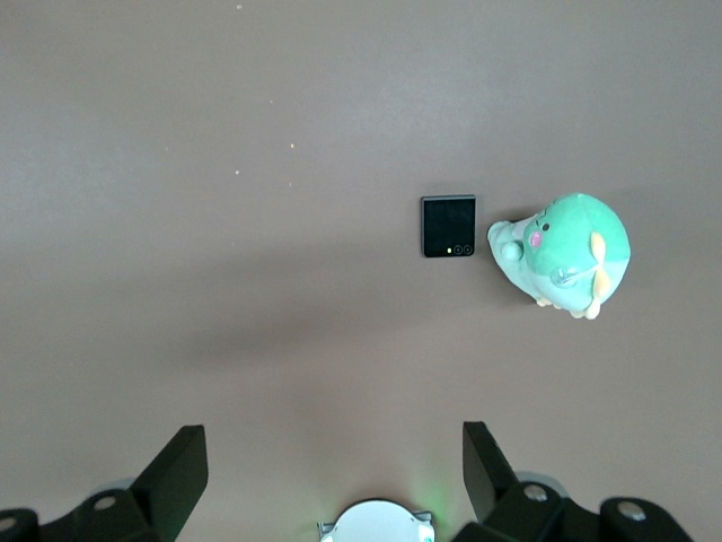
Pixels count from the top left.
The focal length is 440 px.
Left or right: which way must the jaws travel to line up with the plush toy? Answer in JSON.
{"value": "right"}

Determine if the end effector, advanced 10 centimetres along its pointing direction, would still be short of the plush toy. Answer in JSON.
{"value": true}

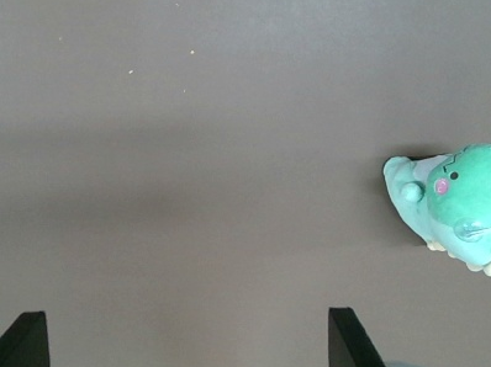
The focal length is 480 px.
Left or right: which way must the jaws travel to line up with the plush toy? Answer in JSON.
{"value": "right"}

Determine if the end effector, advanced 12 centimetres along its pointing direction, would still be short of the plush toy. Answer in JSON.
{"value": true}

